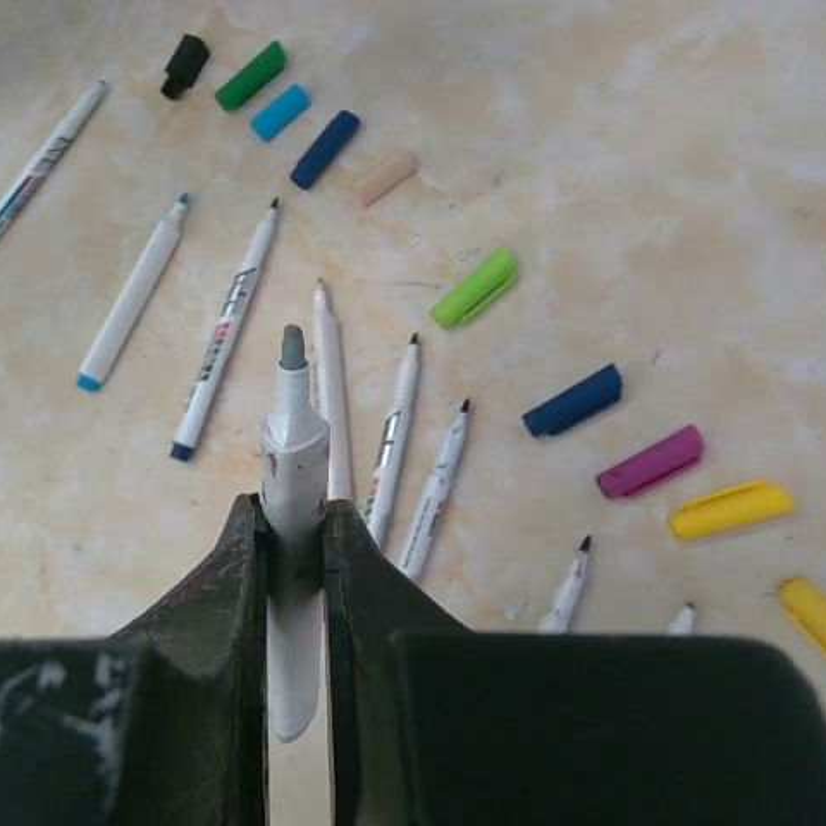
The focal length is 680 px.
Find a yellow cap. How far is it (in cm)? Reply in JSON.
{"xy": [759, 499], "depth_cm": 24.7}
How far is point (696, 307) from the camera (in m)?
0.28
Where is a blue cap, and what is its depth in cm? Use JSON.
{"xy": [597, 391], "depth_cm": 26.9}
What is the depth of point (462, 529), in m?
0.28
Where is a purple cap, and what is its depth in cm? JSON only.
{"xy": [678, 451], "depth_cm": 25.8}
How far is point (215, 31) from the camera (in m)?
0.36
